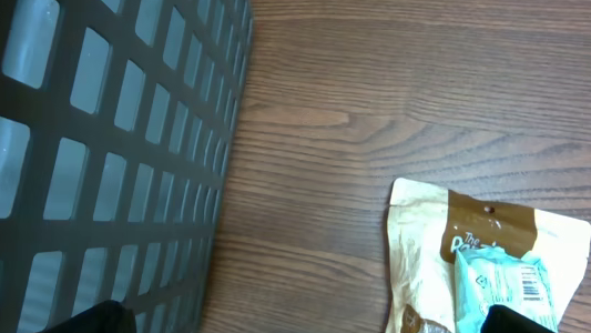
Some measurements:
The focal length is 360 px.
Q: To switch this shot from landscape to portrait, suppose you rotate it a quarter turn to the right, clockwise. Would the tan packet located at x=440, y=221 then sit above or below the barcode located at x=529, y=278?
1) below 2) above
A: 2)
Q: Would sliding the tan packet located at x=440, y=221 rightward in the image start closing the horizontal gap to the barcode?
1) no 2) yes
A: 2)
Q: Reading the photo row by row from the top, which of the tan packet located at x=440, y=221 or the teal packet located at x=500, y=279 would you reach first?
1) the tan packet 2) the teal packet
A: 1)
